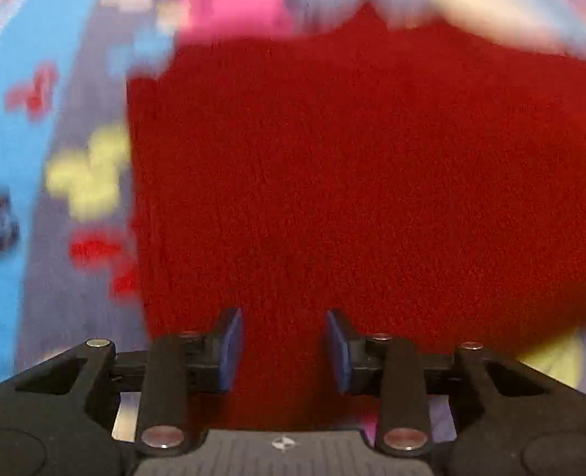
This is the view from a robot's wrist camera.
Of the spot at <367, 155> and the spot at <113, 338>, the one sitting further away is the spot at <367, 155>.
Seen from the camera, of the spot at <11, 23> and the spot at <221, 167> the further one is the spot at <11, 23>.
The image puts the spot at <35, 29> at a depth of 12.8 inches.
The distance from the camera to the spot at <304, 172> is 8.7 inches.
The camera's distance to the spot at <462, 312> comes out to 7.7 inches.
The actual distance between the spot at <35, 29> and the spot at <11, 23> is close to 1.9 inches.
